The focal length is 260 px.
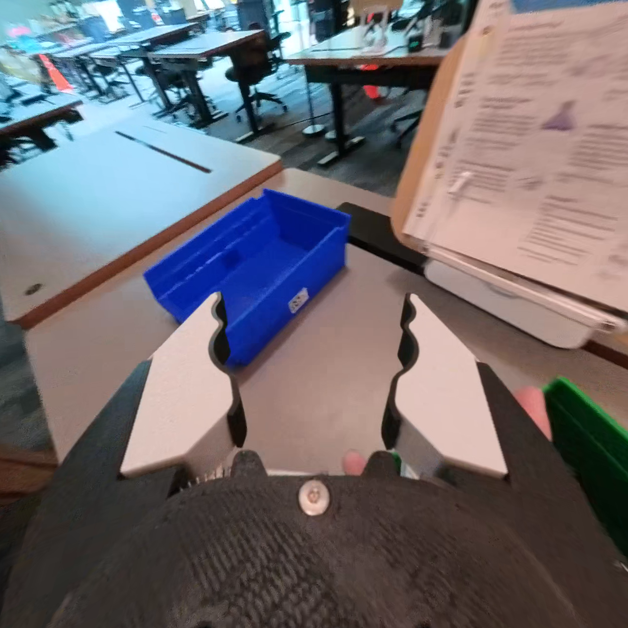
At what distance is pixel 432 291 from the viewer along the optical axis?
1.435 feet

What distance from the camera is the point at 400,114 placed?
270.7cm

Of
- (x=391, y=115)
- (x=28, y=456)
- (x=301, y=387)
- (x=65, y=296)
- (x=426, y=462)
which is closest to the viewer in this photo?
(x=426, y=462)

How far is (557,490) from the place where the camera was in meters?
0.05

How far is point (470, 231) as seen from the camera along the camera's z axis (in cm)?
31.5

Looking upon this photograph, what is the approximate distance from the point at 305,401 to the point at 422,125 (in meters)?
0.39

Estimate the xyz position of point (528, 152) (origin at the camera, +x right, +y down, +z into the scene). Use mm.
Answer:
(217, -164, 267)

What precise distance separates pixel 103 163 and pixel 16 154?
2639mm

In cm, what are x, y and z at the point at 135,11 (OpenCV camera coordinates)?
(-278.3, -472.2, 411.0)

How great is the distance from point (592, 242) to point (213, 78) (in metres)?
6.40

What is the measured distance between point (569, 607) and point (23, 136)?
3.18 m

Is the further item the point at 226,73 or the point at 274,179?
the point at 226,73

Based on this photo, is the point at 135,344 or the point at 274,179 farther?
the point at 274,179

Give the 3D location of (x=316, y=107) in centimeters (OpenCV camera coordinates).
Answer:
(2.7, -257.7, 328.7)

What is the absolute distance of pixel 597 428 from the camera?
216 mm

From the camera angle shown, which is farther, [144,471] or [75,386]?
[75,386]

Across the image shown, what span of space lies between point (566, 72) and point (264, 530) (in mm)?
394

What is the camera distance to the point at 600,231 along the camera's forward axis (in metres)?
0.25

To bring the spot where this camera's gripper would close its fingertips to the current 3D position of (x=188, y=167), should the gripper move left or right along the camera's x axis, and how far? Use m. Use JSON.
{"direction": "left", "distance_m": 0.403}

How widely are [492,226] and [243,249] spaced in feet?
1.39

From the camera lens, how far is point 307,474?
12.21 inches

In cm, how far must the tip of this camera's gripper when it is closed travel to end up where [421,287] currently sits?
34.5

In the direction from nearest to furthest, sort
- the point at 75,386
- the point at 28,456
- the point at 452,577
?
1. the point at 452,577
2. the point at 75,386
3. the point at 28,456

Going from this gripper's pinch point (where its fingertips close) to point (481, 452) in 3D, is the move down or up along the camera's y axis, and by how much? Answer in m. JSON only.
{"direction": "down", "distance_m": 0.046}

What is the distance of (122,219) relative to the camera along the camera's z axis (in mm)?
706

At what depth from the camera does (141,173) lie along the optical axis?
34.82 inches

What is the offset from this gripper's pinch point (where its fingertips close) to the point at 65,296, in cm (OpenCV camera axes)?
(-53.4, -2.4, 41.4)
